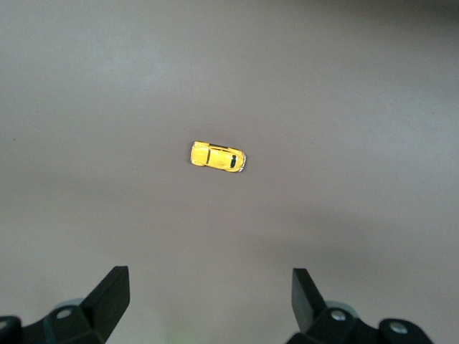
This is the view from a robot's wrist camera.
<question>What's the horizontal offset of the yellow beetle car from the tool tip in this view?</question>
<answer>0.3 in to the right</answer>
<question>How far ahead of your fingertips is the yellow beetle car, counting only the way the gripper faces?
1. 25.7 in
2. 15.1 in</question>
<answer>2</answer>
